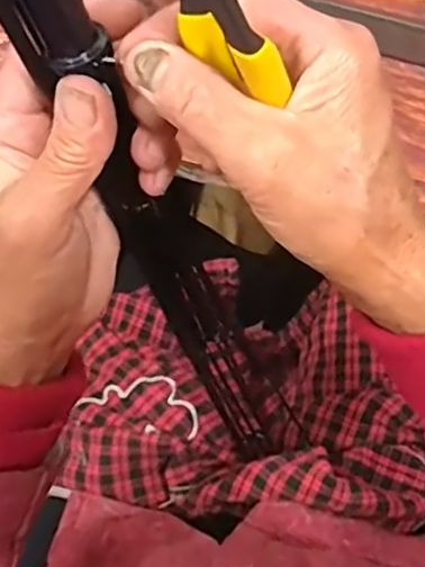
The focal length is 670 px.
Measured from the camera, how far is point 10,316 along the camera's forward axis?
266 mm

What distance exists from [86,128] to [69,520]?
404mm

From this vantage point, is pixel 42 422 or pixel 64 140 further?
pixel 42 422

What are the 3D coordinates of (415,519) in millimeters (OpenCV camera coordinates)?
(157, 179, 528)

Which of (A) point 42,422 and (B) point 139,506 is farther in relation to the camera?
(B) point 139,506

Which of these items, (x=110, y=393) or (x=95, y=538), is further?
(x=110, y=393)

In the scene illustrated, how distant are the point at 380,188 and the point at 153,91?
83mm

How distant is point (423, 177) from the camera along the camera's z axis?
17.54 inches

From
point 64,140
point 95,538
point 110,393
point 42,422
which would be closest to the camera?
point 64,140

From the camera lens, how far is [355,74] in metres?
0.211

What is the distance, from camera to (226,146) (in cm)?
21.1

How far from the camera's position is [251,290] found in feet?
3.675

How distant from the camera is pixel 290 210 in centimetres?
21.3

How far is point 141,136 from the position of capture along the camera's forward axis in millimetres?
260

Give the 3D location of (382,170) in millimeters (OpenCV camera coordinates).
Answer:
(56, -38, 215)

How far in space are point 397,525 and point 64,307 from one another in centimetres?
37.2

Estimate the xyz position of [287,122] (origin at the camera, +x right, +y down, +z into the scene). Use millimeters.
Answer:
(24, -52, 209)

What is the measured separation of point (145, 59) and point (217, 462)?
405 millimetres

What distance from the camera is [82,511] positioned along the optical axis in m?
0.555

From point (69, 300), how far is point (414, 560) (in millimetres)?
385

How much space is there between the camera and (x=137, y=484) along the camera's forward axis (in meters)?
0.565

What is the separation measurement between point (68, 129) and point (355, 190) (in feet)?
0.336

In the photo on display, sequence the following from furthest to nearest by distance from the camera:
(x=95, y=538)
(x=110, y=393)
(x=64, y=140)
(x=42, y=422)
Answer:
(x=110, y=393) → (x=95, y=538) → (x=42, y=422) → (x=64, y=140)
